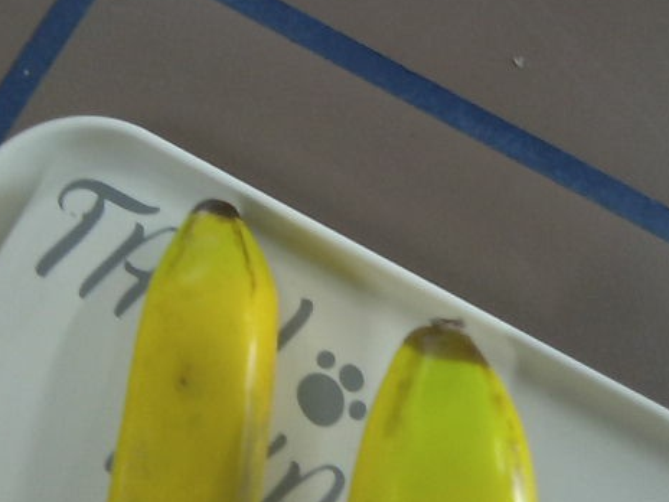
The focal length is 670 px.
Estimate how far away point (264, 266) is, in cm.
17.1
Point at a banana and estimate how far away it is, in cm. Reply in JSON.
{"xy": [192, 443], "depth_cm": 14.7}
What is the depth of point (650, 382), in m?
0.192
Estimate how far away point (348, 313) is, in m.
0.188
